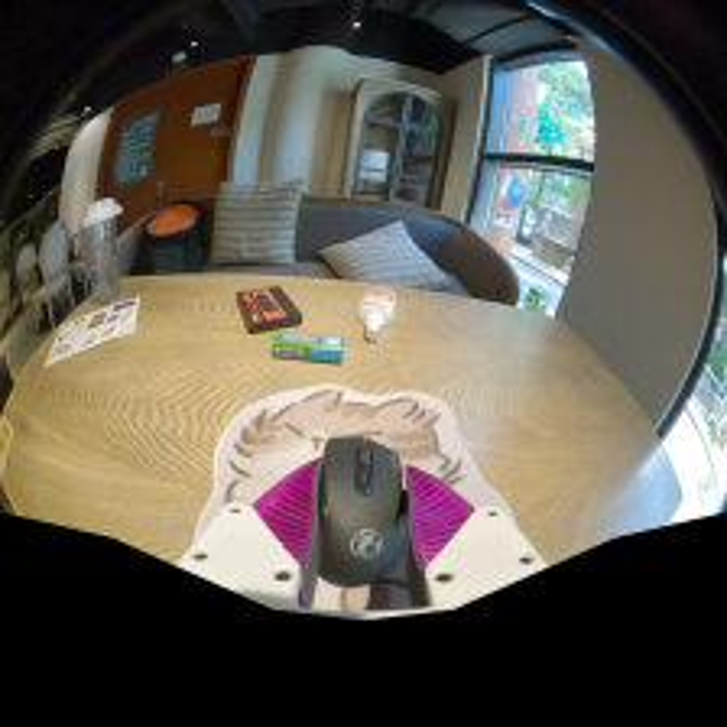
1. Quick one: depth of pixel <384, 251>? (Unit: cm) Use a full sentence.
Seen from the camera, pixel <384, 251> lies at a depth of 120cm.
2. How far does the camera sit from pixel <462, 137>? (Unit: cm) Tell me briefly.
The depth at pixel <462, 137> is 163cm.
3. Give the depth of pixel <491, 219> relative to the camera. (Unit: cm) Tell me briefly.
The z-distance from the camera to pixel <491, 219> is 175cm.
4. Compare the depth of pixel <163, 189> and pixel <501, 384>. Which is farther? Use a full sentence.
Between pixel <163, 189> and pixel <501, 384>, the one lying at greater depth is pixel <163, 189>.
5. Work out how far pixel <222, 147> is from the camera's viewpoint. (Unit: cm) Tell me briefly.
Looking through the camera, pixel <222, 147> is about 190cm away.
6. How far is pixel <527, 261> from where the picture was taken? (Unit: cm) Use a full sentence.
From where the picture was taken, pixel <527, 261> is about 145cm away.
